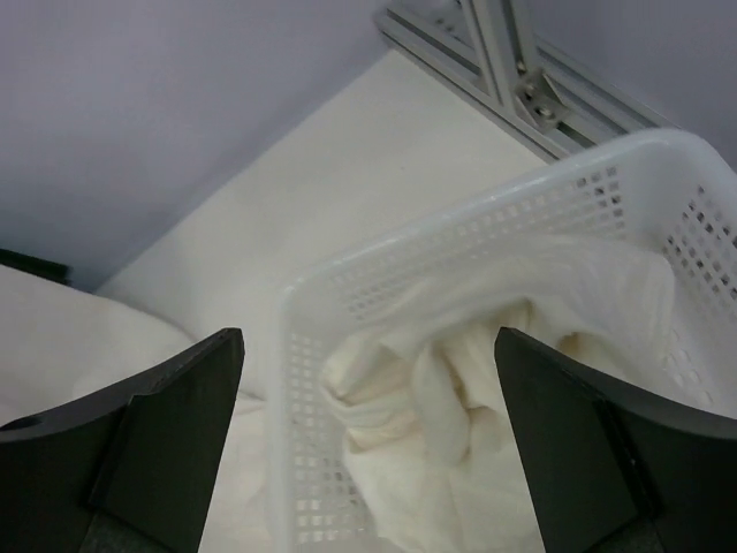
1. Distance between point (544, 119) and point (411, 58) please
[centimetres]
28.5 centimetres
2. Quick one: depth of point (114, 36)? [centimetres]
54.2 centimetres
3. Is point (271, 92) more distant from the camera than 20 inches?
yep
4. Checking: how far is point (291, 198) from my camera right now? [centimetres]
64.3 centimetres
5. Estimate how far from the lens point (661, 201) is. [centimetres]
33.2 centimetres
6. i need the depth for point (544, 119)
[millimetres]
443 millimetres
